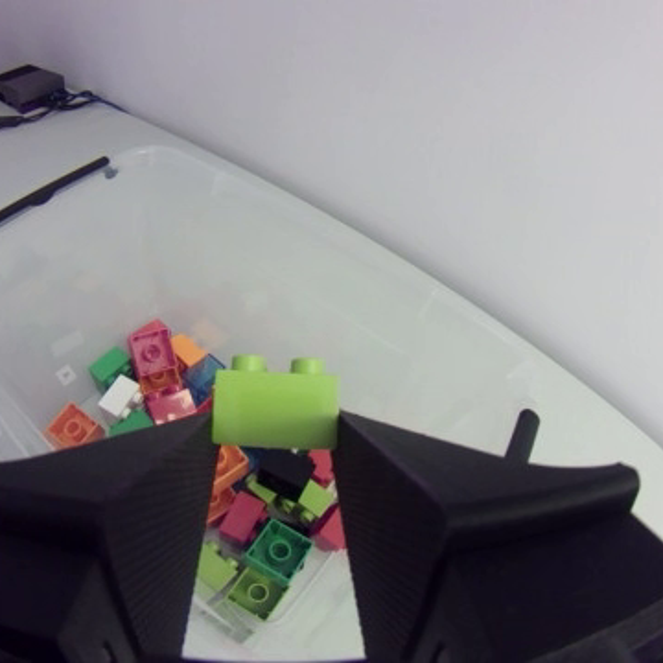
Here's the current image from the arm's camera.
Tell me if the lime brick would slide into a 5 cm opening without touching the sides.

yes

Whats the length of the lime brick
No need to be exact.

3 cm

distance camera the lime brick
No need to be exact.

10 cm

